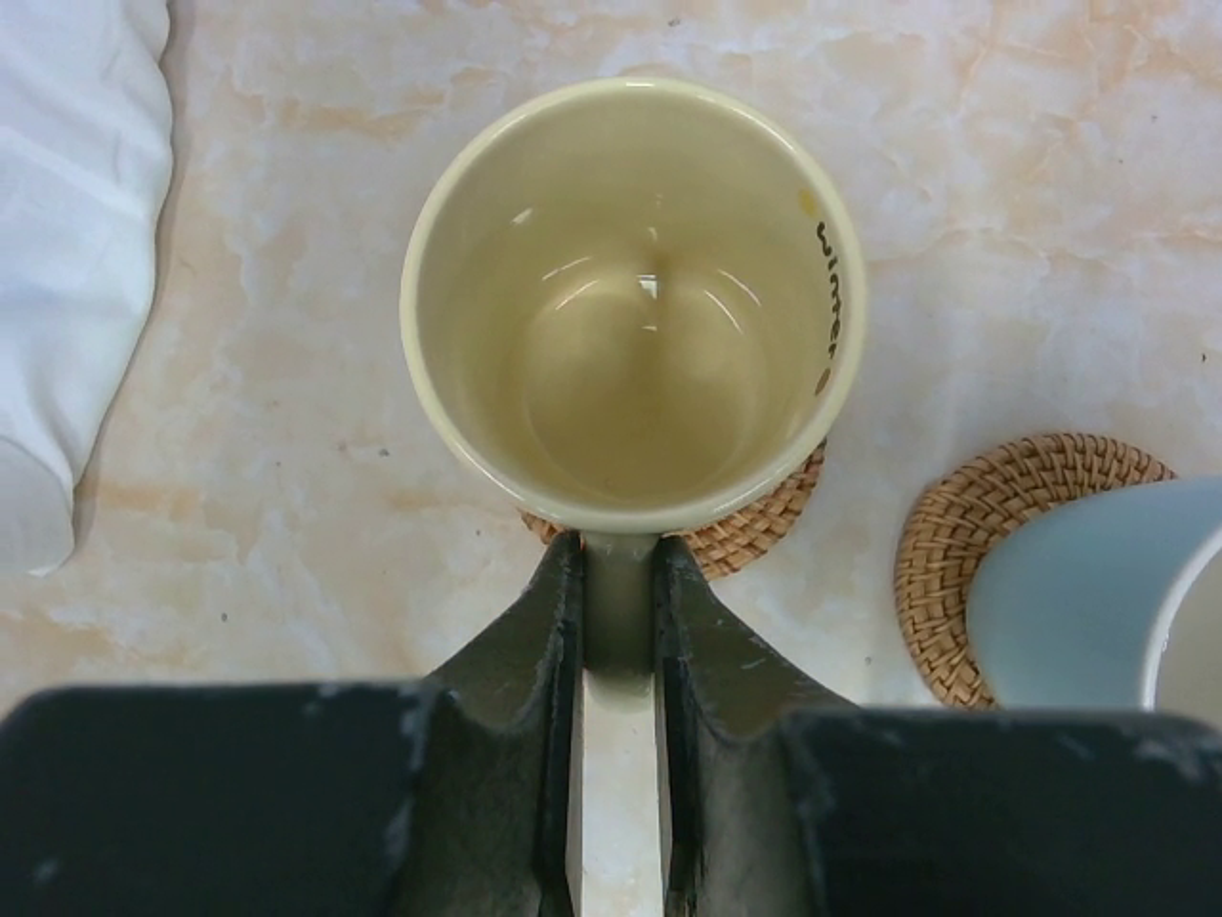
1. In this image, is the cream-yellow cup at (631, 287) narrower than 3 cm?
no
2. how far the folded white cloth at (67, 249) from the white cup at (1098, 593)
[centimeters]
30.7 cm
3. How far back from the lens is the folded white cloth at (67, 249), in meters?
0.243 m
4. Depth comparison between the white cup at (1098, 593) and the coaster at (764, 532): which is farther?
the coaster
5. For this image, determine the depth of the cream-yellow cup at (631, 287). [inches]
6.4 in
